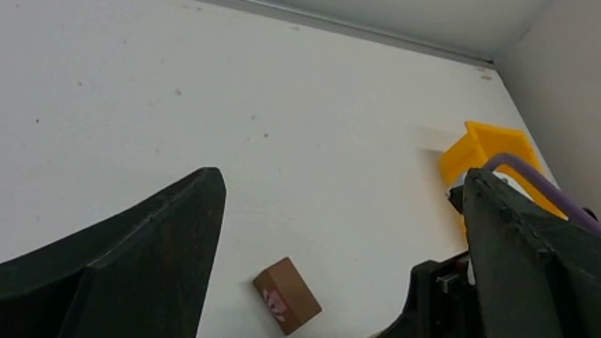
1. I'm curious how wide the brown block at pixel [285, 297] is.
Options: 3.8 cm | 8.1 cm
3.8 cm
2. Before I go further, how long is the brown block at pixel [285, 297]?
Options: 5.7 cm | 2.6 cm
5.7 cm
